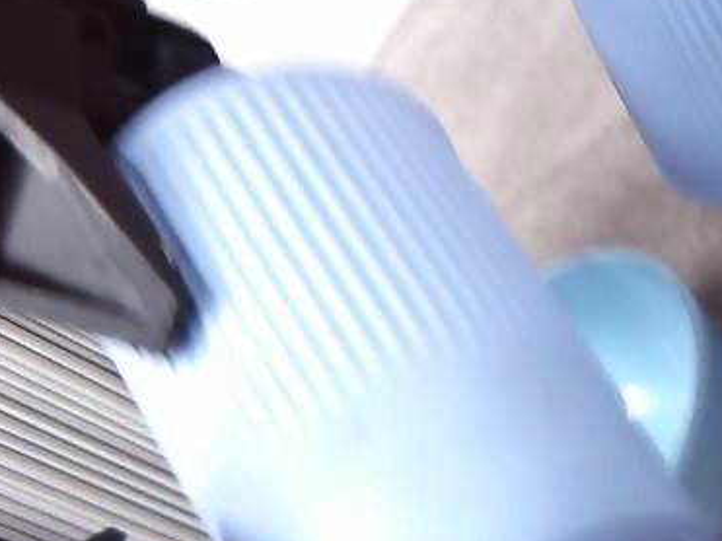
(1) How much extra distance from the camera does the point at <664, 119> have compared with the point at <16, 121> (cm)?
Solution: 8.0 cm behind.
(2) whether the point at <676, 94> is farther from the viewer than the point at <532, 516>
Solution: Yes.
(3) Work out how far the point at <32, 209> is from the camera's viewpoint. Give it in cm.
Solution: Maybe 17.2 cm.
(4) Please verify whether the lens is less than 20 cm from the point at <296, 209>.
Solution: Yes.
